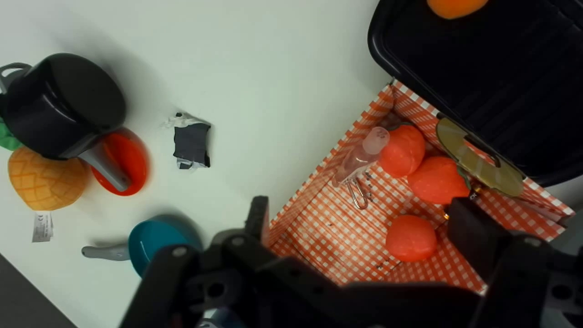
Measured from the camera, the metal clip located at <362, 205> is 41.1 cm away.
Relative to the camera, pixel <185, 193> sits at a depth of 48.5 cm.
From where the picture was taken, pixel <320, 160> is about 41.0 cm away.
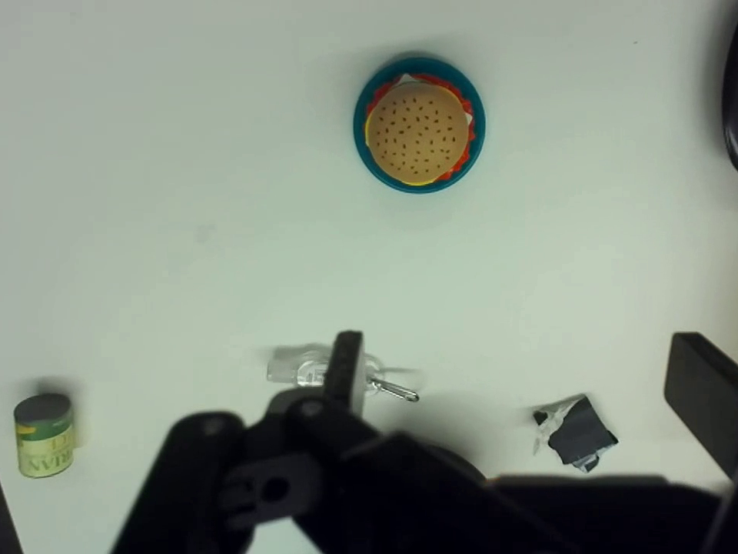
Measured from the camera, the small dark foil packet located at <583, 434> is 50.7 cm away.
Relative to the camera, the toy burger located at <417, 131> sits at a depth of 36.1 cm.
From where the picture was taken, the can located at <46, 436> is about 51.6 cm away.
